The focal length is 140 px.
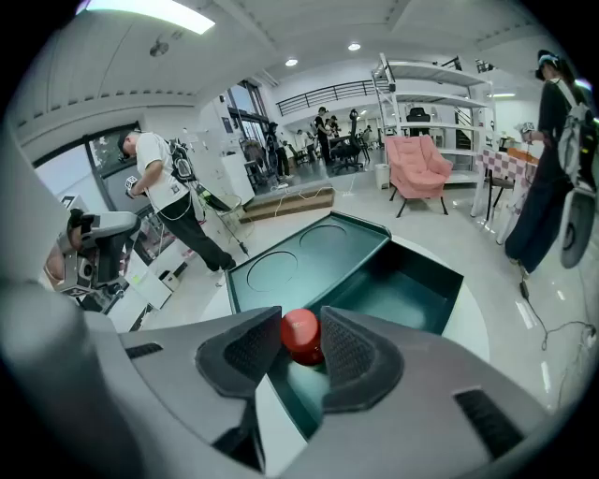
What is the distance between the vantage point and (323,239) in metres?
0.245

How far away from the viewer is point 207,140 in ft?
6.452

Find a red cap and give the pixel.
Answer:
[300, 334]

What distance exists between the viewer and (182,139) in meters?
1.522

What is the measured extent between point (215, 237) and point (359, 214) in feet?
7.208

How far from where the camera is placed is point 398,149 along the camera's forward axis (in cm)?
138.9

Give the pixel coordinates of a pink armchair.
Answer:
(417, 165)

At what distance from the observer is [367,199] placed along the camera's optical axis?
79.50 inches

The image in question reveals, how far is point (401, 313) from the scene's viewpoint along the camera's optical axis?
16.6cm

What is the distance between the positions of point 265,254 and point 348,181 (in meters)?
2.603

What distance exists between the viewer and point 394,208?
1.644 m

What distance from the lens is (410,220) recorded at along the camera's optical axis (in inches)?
53.62

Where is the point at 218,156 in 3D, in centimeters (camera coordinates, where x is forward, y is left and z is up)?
(223.9, 156.6, 155.1)

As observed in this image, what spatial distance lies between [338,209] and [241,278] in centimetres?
198.6

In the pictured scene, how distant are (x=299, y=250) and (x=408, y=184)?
1.586 m

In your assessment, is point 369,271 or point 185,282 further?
point 185,282

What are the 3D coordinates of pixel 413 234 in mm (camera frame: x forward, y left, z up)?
(1195, -1113, 41)

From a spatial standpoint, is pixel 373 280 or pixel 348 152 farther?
pixel 348 152

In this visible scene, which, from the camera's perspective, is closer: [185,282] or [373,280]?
[373,280]
